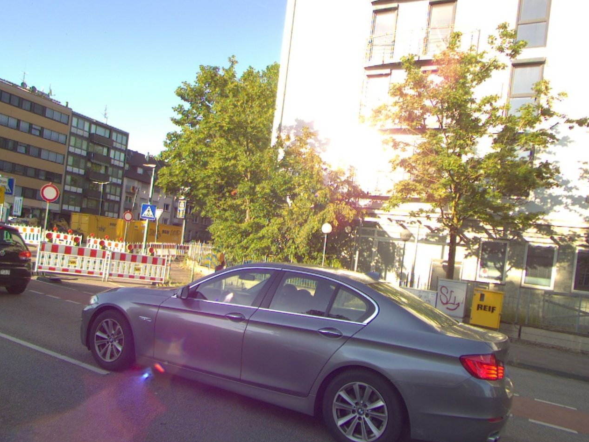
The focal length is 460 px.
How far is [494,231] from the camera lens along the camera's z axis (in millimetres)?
18439

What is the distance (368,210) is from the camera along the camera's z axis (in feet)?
67.3

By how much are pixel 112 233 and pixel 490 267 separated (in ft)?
120

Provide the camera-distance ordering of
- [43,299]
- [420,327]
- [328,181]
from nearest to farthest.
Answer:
1. [420,327]
2. [43,299]
3. [328,181]

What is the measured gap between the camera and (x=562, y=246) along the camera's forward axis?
17475mm

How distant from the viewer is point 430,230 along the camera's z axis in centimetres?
1942

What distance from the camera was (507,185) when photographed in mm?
12657

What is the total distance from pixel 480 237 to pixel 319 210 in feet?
21.7

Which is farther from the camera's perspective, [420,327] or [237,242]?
[237,242]

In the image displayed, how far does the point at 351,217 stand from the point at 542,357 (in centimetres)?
783

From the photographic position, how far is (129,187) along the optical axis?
77775 millimetres

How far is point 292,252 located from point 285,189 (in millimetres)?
2470

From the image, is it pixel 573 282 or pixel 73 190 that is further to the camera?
pixel 73 190

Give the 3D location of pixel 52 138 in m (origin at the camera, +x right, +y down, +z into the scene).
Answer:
(-34.72, -11.43, 64.91)

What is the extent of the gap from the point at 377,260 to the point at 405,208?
7.97 feet

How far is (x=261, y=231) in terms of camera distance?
1972 centimetres

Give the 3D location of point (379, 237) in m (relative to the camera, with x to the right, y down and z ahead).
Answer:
(3.68, 0.71, 20.29)

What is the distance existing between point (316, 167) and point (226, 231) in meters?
4.59

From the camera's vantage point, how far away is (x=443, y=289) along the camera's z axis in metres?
13.5

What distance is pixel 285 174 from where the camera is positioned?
20.1 meters

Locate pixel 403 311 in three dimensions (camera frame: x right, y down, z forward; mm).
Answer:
(927, 750, 3982)

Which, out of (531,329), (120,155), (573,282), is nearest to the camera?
(531,329)

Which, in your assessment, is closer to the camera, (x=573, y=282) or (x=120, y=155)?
(x=573, y=282)
